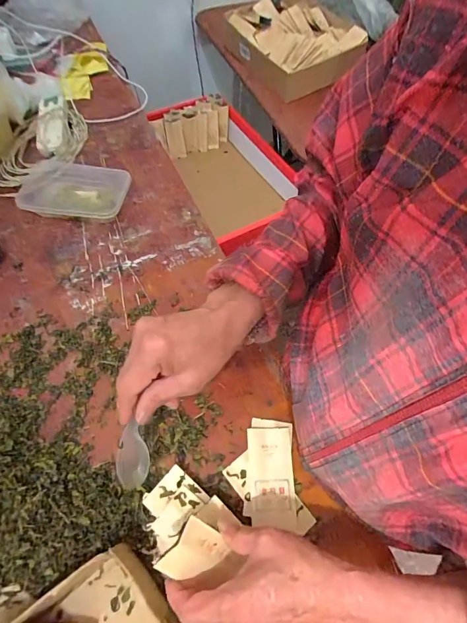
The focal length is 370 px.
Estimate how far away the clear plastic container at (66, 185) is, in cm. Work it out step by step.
Edges: (21, 182), (124, 199)
Actual size ≈ 18.0 cm
Size in pixels = √((124 − 21)² + (199 − 182)²) = 104 px
Depth = focal length × actual size / size in pixels = 370 × 18.0 / 104 = 64.0 cm
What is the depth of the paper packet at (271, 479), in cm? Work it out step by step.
Edges: (268, 427), (275, 527)
Actual size ≈ 12.0 cm
Size in pixels = √((275 − 268)² + (527 − 427)²) = 100 px
Depth = focal length × actual size / size in pixels = 370 × 12.0 / 100 = 44.4 cm
